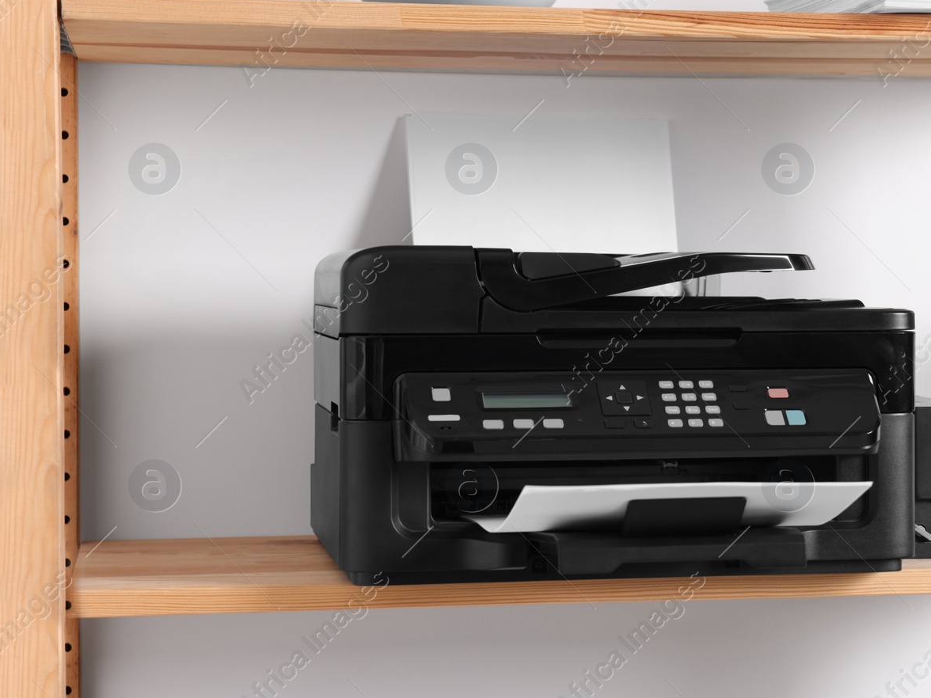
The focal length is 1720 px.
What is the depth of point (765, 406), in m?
1.186
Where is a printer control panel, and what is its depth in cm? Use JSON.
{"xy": [640, 404], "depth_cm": 117.1}
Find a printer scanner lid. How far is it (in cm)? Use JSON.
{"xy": [557, 292], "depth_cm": 118.2}
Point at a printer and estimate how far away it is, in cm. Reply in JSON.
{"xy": [621, 424], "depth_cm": 115.9}
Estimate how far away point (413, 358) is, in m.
1.167
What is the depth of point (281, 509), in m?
1.409
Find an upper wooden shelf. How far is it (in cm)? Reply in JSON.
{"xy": [613, 35], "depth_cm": 120.9}
